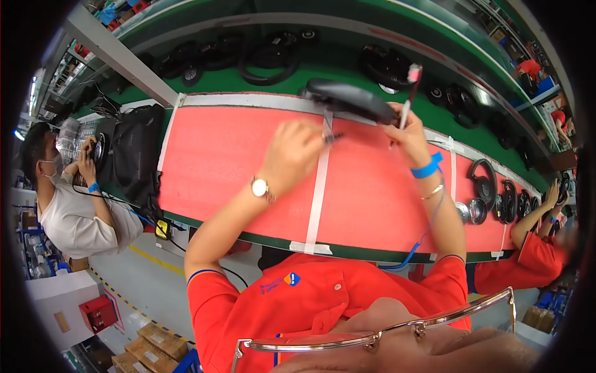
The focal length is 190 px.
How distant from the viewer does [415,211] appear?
37.5cm

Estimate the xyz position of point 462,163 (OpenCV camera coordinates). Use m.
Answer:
(0.454, -0.079, 0.385)

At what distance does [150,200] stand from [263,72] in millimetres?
425

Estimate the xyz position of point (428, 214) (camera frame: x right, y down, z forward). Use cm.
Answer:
(25.3, 4.5, 31.7)

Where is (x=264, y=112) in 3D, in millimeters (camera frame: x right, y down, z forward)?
(-82, -180, 401)

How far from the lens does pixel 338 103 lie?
290 millimetres

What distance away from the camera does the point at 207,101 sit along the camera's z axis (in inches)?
16.15

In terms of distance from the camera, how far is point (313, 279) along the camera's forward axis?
0.285 meters

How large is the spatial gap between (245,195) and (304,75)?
0.329 metres

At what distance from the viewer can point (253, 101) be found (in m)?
0.405

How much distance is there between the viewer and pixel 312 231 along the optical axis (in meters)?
0.375

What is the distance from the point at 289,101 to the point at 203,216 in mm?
321

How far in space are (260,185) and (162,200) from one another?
30.2cm

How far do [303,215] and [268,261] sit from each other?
0.220 metres

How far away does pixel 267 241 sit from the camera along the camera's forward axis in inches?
14.77

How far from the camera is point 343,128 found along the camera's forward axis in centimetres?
38.5

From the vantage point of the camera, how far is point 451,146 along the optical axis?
392 mm

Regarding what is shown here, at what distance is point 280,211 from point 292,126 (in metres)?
0.169
